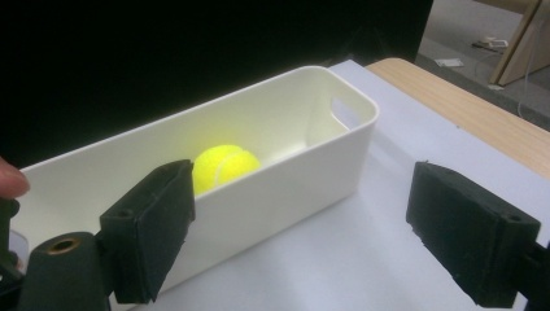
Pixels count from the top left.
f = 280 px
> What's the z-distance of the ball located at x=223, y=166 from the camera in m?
From the lens, the ball located at x=223, y=166 is about 0.232 m away.
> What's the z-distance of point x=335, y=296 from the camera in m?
From the lens, point x=335, y=296 is about 0.214 m away.
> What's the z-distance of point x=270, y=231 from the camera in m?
From the lens, point x=270, y=231 is about 0.241 m away.
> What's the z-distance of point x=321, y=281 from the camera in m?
From the lens, point x=321, y=281 is about 0.223 m away.
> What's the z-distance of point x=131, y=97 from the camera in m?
From the lens, point x=131, y=97 is about 1.065 m away.
